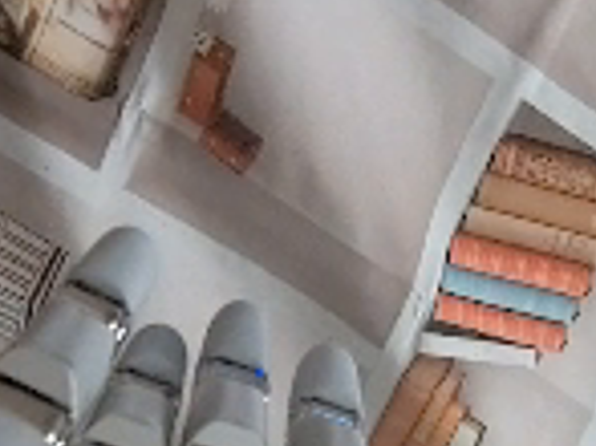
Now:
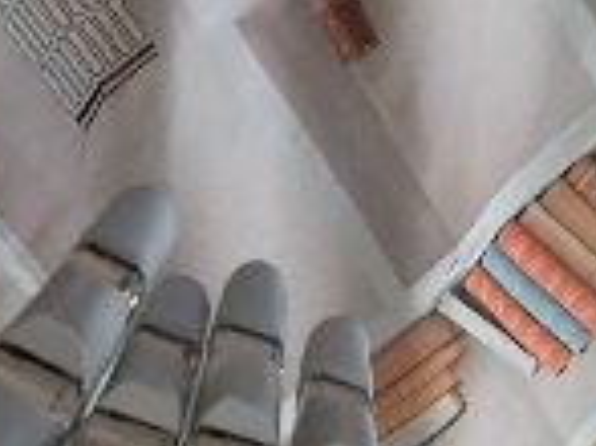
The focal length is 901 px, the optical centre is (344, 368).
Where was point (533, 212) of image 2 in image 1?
[473, 217]
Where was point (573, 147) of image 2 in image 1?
[486, 139]
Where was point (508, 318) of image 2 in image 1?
[491, 325]
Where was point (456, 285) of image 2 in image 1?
[428, 322]
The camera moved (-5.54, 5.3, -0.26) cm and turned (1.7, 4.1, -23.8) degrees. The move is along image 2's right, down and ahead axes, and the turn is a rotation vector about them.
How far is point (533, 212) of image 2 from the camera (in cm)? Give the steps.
In image 1: (473, 217)
Lens distortion: small, but non-square pixels can throw off triangulation
Estimated depth ≈ 59.3 cm
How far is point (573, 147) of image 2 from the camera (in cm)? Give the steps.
In image 1: (486, 139)
Lens distortion: small, but non-square pixels can throw off triangulation
Estimated depth ≈ 58.6 cm
